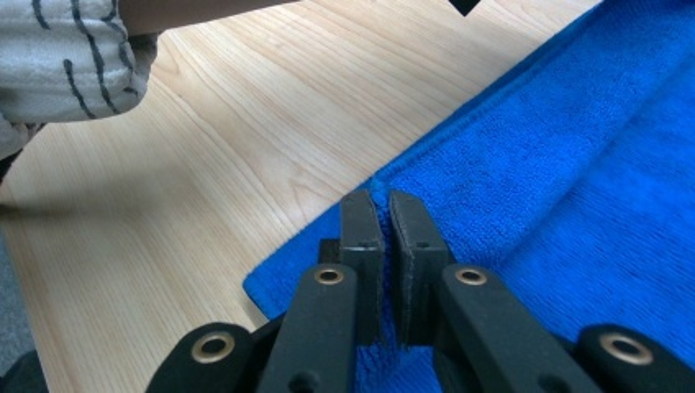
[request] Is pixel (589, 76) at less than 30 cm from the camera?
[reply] Yes.
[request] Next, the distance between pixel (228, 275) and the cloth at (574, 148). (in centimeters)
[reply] Approx. 17.2 cm.
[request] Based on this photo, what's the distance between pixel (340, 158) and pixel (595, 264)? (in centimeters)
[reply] Approx. 12.9 cm.
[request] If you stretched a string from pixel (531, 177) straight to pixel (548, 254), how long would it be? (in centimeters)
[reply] Approx. 3.4 cm.
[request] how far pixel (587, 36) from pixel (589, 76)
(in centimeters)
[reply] Approx. 3.5 cm.
